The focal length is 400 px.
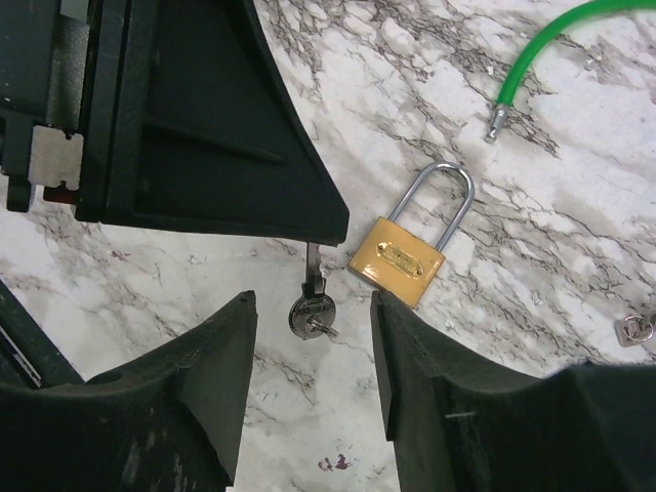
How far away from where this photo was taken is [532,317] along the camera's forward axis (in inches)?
11.56

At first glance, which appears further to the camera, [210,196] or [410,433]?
[210,196]

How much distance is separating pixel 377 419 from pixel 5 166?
266mm

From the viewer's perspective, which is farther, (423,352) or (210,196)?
(210,196)

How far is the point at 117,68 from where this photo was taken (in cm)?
8.0

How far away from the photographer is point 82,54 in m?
0.080

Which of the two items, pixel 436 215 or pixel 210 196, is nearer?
pixel 210 196

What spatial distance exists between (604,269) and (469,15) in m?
0.241

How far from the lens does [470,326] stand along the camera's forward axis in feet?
0.959

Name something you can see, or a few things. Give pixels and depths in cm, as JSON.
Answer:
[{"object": "steel shackle", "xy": [408, 196], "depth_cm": 31.1}, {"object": "tiny silvery metal key", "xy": [310, 310], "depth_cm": 15.1}]

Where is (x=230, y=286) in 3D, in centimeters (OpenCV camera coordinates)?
(-7.5, 2.8, 29.9)

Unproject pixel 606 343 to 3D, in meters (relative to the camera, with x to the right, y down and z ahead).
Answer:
(0.200, 0.069, 0.289)

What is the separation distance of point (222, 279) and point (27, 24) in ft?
0.802

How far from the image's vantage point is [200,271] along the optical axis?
0.989 feet

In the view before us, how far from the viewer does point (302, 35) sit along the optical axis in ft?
1.132

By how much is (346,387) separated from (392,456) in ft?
0.179

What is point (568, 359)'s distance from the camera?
0.942ft

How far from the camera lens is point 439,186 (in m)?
0.315
